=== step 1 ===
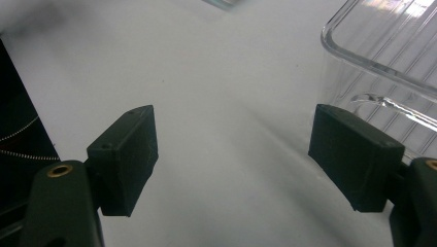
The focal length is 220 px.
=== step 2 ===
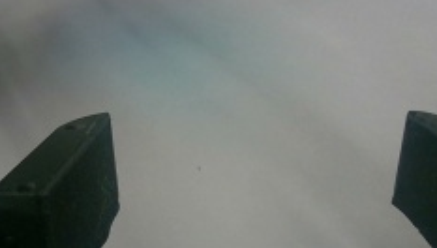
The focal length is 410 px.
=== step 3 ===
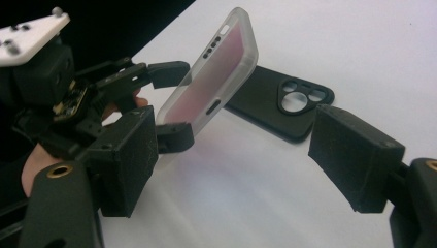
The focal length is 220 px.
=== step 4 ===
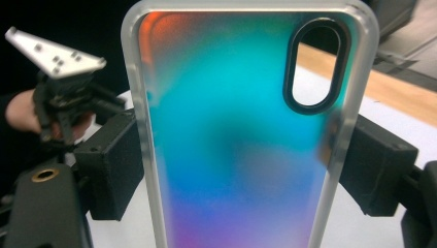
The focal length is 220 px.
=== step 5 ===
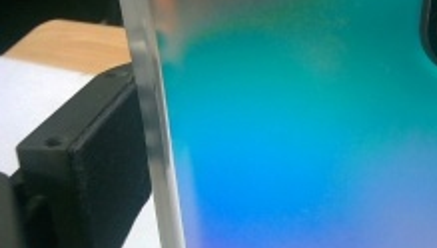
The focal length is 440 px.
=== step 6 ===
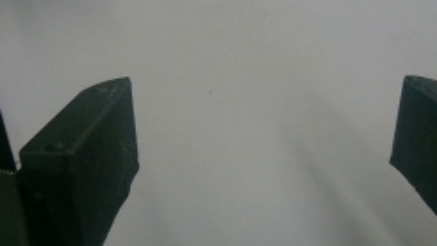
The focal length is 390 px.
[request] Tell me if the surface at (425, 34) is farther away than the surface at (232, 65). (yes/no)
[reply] no
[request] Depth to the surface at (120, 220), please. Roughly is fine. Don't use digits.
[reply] nineteen centimetres
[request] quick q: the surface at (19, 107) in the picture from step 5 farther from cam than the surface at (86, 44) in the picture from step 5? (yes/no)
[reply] no
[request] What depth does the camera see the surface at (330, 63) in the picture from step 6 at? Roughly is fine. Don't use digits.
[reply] nineteen centimetres
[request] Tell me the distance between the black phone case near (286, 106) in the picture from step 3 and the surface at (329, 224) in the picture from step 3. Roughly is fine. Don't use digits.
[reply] fourteen centimetres
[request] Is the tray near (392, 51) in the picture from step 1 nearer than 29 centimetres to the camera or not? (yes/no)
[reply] yes
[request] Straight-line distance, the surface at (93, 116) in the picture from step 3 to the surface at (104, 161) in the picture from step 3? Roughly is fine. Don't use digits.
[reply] thirteen centimetres
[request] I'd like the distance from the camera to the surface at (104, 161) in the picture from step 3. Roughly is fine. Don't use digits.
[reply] seven centimetres
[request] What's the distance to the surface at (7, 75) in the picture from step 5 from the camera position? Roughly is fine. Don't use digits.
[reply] fifty-six centimetres
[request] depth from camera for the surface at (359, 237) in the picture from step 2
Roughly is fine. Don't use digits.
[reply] seventeen centimetres
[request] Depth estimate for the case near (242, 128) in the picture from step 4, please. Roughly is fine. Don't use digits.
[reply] eight centimetres
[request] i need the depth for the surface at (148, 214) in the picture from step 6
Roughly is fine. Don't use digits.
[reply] eighteen centimetres
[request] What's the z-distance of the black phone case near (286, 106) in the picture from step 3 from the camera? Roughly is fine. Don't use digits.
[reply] twenty-seven centimetres
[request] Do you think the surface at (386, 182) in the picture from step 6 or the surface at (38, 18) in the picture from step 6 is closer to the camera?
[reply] the surface at (386, 182) in the picture from step 6
